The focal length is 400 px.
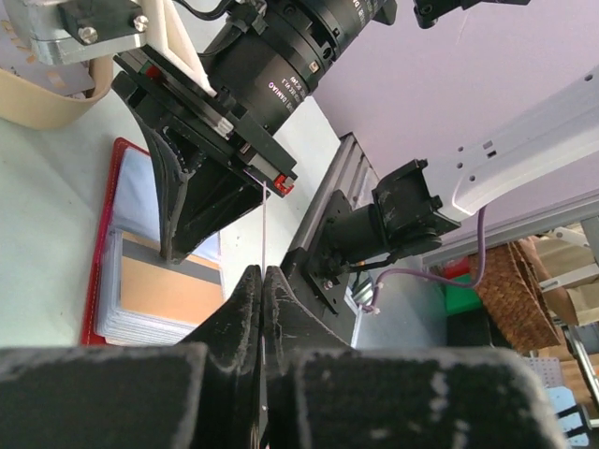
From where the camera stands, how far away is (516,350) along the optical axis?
772 mm

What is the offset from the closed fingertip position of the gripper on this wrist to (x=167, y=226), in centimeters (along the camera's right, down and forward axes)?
(-6.6, -1.7, 8.8)

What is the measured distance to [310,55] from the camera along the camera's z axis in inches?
7.92

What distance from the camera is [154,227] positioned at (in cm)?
27.7

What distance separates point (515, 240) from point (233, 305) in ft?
2.611

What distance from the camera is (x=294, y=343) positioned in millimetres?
78

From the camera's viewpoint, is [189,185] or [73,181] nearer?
[189,185]

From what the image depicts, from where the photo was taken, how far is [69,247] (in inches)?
9.03

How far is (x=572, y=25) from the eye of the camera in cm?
60.3

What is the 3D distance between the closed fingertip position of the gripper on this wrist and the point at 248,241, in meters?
0.234

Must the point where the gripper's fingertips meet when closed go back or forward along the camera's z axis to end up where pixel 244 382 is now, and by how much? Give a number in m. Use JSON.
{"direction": "back", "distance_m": 0.104}

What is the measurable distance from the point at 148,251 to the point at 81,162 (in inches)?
2.95

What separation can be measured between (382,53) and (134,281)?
59.6cm

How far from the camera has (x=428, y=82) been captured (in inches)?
27.14

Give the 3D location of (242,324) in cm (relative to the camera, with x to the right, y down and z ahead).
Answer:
(-1.3, 2.2, 8.9)

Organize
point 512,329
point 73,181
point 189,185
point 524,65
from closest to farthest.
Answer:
point 189,185 → point 73,181 → point 524,65 → point 512,329

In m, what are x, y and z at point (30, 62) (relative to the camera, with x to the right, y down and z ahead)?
(-0.156, -0.094, 0.220)

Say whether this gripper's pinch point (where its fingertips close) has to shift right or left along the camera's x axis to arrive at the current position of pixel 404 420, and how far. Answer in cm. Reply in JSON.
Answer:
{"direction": "right", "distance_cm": 2.1}

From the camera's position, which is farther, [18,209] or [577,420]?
[577,420]

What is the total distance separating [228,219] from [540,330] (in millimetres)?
712

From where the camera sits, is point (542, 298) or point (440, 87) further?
point (542, 298)

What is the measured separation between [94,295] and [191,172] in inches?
3.93

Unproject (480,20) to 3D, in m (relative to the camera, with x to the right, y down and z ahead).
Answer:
(0.271, -0.308, 0.624)

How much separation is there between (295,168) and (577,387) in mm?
3744

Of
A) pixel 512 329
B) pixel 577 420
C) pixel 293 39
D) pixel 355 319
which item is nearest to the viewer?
pixel 293 39

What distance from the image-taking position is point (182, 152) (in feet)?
0.638

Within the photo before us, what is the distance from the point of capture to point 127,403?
0.030 metres
